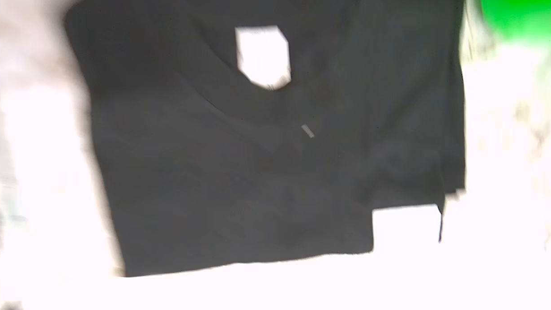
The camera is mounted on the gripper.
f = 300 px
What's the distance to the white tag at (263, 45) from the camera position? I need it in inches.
It's roughly 8.7 inches from the lens.

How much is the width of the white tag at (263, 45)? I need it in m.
Maybe 0.039 meters.

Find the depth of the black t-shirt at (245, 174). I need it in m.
Its depth is about 0.239 meters.

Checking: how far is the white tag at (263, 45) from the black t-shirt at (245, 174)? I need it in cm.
They're about 9.1 centimeters apart.

